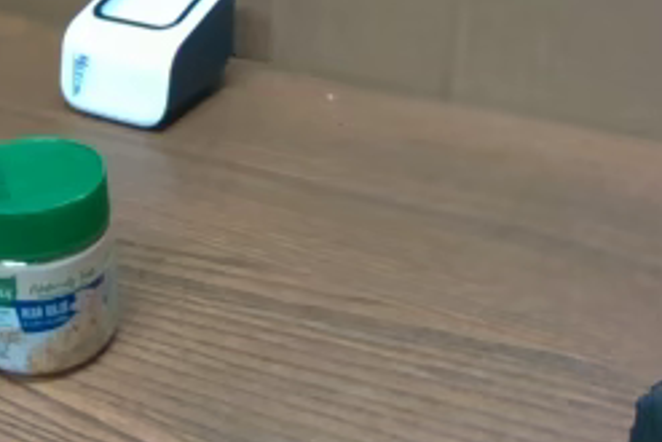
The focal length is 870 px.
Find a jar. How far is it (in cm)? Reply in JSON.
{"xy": [30, 210], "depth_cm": 34.1}
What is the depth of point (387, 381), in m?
0.372
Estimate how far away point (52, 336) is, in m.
0.362
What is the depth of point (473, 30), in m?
0.623
